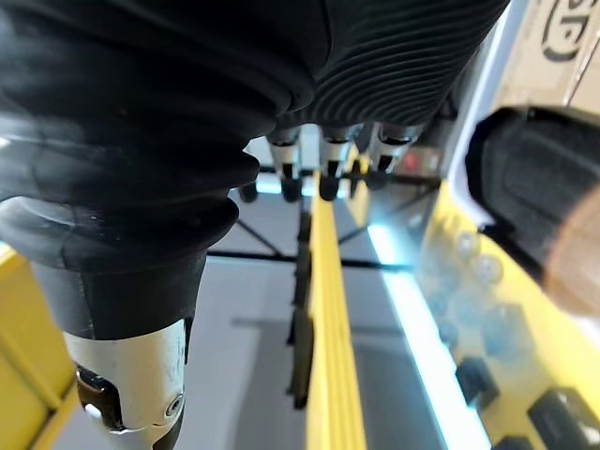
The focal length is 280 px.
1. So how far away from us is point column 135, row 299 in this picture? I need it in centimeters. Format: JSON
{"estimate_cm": 6.2}
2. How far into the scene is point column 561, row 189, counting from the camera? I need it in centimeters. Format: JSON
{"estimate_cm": 25.9}
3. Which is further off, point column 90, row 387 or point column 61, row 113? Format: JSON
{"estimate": "point column 90, row 387"}
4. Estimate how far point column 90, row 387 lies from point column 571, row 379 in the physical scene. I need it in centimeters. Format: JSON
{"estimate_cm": 73.6}
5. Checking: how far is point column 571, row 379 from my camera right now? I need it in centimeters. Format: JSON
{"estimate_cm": 50.4}
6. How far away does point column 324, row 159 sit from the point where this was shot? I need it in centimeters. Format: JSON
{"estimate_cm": 17.5}
